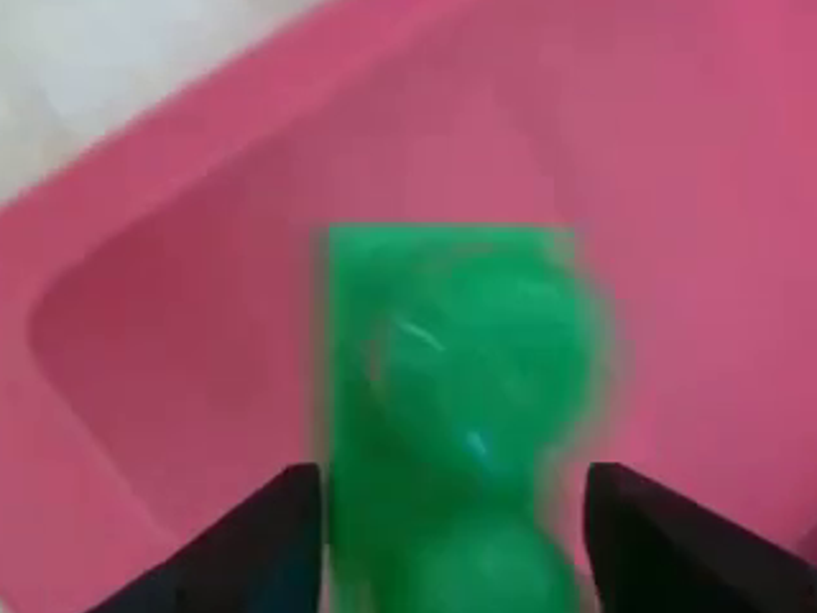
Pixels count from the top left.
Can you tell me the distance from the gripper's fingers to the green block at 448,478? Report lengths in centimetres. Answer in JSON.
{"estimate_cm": 2}
